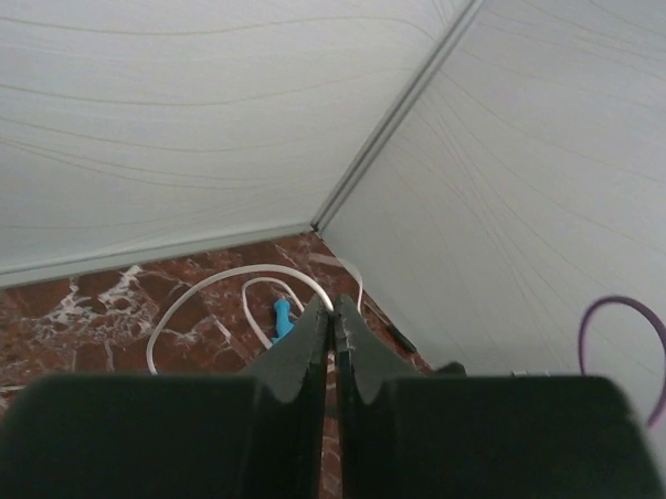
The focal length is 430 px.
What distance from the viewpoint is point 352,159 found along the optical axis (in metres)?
0.942

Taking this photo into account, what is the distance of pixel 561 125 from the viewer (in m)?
0.727

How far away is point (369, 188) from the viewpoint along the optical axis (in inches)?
38.45

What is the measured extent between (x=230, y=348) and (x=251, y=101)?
362 millimetres

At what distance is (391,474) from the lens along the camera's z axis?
0.108 ft

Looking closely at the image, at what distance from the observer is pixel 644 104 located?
655 millimetres

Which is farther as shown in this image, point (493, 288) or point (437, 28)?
point (493, 288)

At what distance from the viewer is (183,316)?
64.6 centimetres

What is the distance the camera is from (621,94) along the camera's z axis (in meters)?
0.671

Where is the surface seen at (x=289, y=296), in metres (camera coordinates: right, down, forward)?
(-0.080, 0.087, 0.803)

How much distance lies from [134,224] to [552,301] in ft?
2.367

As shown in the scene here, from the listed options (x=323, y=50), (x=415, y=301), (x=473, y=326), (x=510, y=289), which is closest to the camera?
(x=323, y=50)

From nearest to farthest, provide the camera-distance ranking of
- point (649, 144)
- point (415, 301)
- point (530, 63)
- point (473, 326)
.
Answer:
1. point (649, 144)
2. point (530, 63)
3. point (473, 326)
4. point (415, 301)

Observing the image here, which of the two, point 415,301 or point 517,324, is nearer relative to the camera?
point 517,324

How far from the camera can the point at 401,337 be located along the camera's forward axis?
86.7 cm

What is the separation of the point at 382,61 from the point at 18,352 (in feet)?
2.197

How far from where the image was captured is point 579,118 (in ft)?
2.329

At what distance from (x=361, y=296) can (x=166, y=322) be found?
427 millimetres

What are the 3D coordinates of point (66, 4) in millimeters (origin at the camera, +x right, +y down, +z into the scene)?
(-231, -212, 369)

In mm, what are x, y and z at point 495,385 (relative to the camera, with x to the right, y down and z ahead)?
(13, 11, 34)

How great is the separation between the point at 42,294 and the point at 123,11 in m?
0.365

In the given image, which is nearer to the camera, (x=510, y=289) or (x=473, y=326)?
(x=510, y=289)

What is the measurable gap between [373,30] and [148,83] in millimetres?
356
